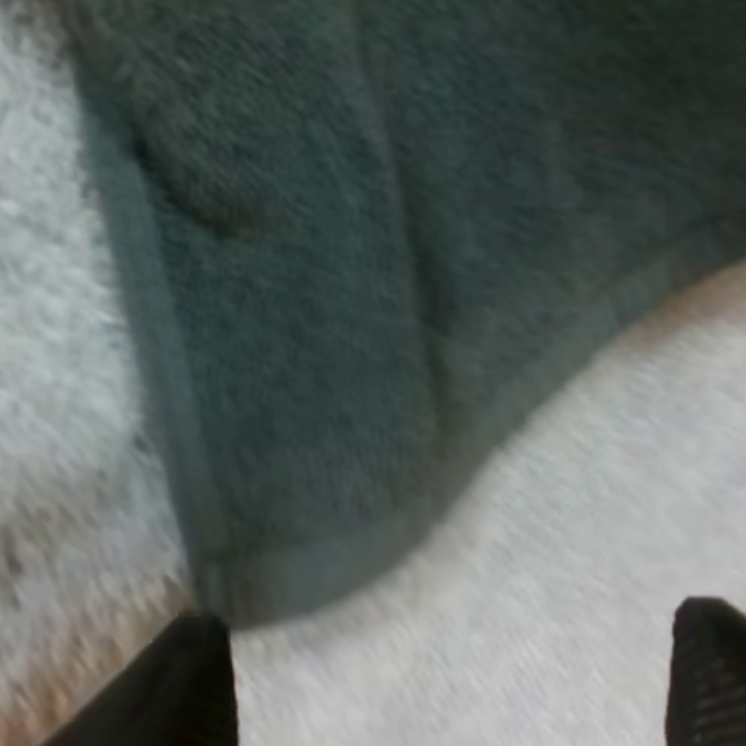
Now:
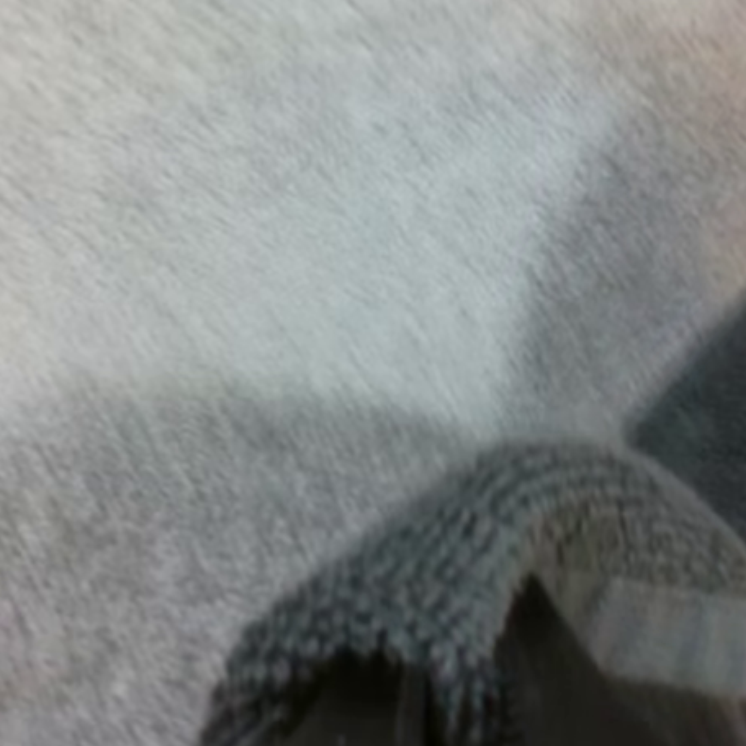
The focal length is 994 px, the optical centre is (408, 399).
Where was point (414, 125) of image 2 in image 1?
out of view
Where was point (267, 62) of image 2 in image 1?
out of view
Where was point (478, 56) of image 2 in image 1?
out of view
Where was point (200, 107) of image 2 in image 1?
out of view
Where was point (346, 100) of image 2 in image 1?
out of view
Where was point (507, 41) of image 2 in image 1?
out of view
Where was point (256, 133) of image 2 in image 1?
out of view
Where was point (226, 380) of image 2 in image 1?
out of view
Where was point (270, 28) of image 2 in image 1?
out of view
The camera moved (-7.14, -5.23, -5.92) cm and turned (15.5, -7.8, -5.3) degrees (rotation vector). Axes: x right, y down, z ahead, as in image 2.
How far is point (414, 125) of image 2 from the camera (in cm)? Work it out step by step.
In image 1: out of view, so can't triangulate
Estimated depth ~ 22.4 cm
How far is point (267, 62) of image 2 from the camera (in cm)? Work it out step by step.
In image 1: out of view, so can't triangulate
Estimated depth ~ 20.4 cm
